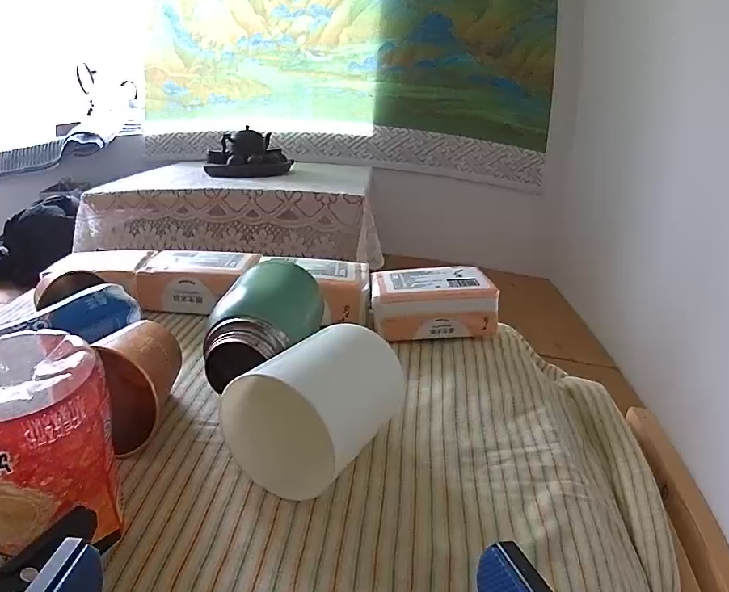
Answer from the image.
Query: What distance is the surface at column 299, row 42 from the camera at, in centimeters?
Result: 160.8 cm
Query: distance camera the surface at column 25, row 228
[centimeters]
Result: 130.5 cm
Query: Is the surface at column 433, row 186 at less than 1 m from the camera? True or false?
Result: false
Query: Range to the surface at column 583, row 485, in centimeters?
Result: 28.1 cm
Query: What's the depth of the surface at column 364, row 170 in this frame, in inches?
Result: 62.8 in
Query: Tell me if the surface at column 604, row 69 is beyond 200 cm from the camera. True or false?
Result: false
